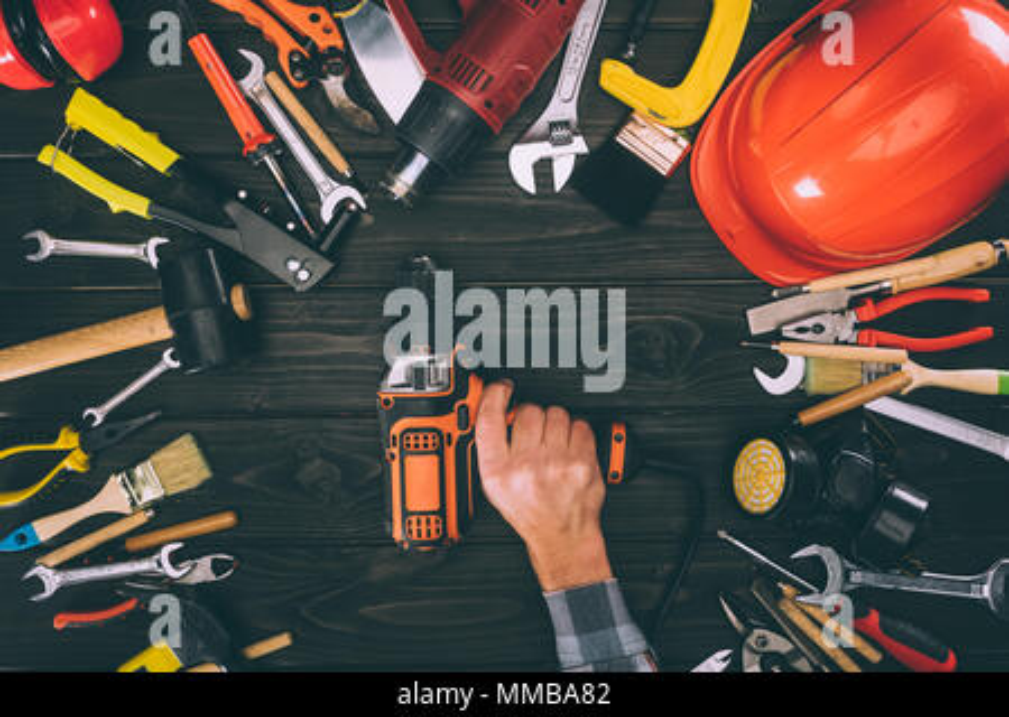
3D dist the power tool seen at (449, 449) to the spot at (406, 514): 6.1 cm
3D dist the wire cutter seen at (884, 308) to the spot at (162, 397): 60.9 cm
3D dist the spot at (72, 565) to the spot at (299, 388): 24.2 cm
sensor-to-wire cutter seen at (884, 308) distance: 55.8 cm
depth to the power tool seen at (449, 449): 54.7 cm
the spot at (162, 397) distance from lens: 59.0 cm
